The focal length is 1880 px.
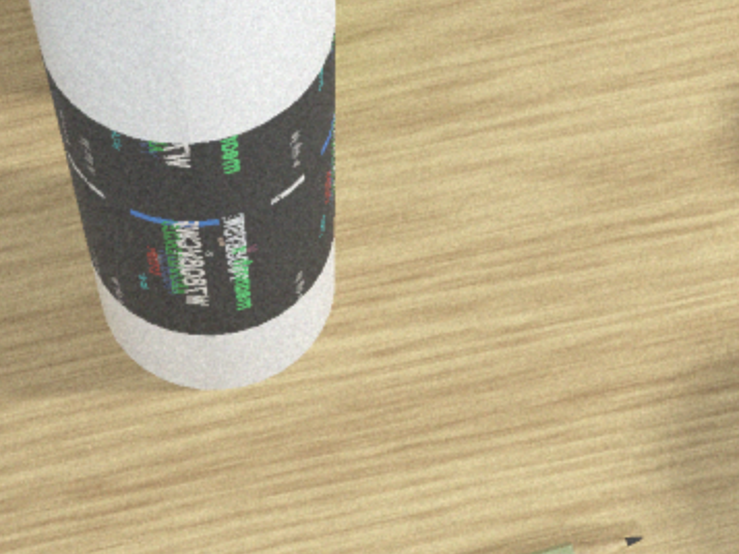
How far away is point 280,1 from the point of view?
16.78 inches

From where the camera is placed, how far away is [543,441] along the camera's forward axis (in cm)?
58.5

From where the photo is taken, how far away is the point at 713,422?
1.933 feet

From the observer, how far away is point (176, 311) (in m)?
0.542

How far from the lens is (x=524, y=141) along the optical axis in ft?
2.080

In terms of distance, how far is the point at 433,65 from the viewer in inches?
25.49

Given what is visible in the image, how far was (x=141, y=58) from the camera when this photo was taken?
1.394ft

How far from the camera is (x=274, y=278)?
21.07 inches

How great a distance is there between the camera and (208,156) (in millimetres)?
463
